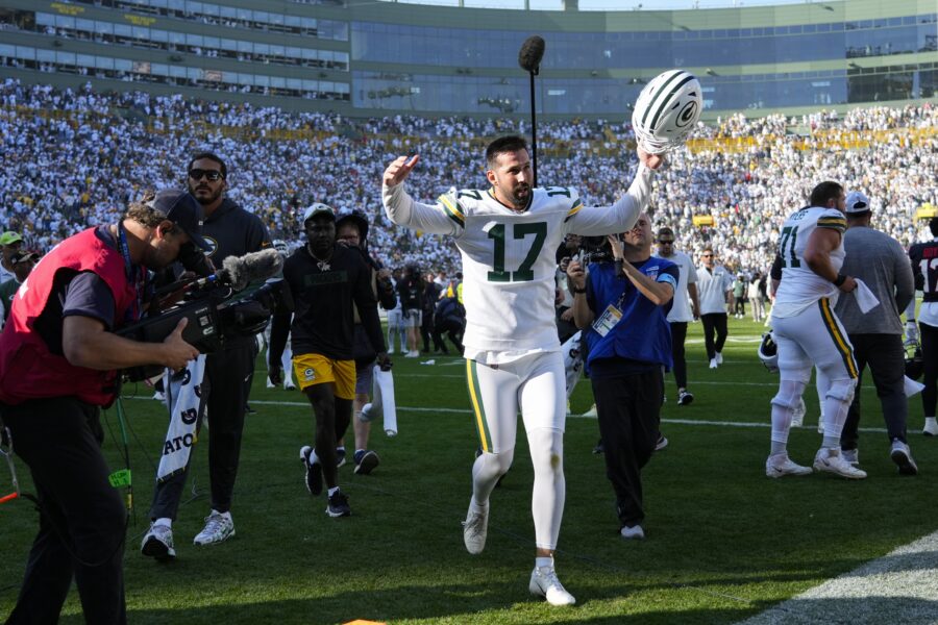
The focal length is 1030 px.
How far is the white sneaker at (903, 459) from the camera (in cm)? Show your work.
Opposite edges: (895, 440), (909, 475)
True size across the line of sight ≈ 27.5 cm
Apparent size = √((909 - 895)² + (475 - 440)²) = 38 px
Depth = focal length × true size / apparent size = 1030 × 27.5 / 38 = 745.4 cm
